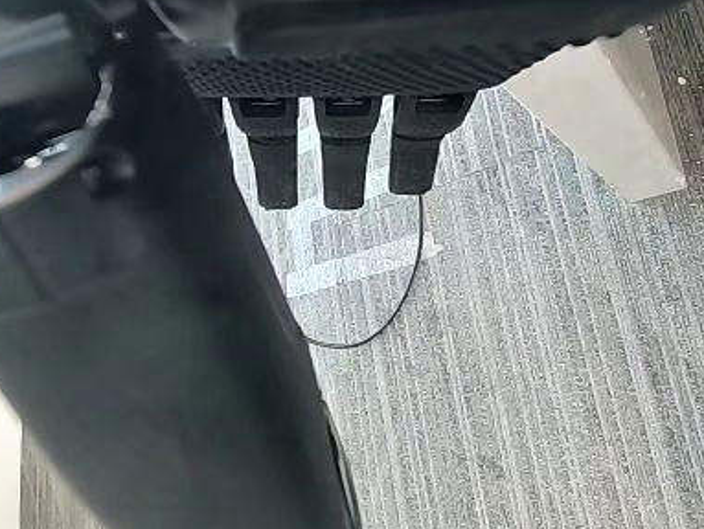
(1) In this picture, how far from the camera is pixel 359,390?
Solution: About 1086 mm.
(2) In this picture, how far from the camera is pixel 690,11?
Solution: About 691 mm.
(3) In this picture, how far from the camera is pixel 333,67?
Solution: About 80 mm.
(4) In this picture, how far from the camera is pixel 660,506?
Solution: About 681 mm.
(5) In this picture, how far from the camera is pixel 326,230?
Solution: About 1119 mm.
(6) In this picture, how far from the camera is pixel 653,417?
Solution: About 695 mm.
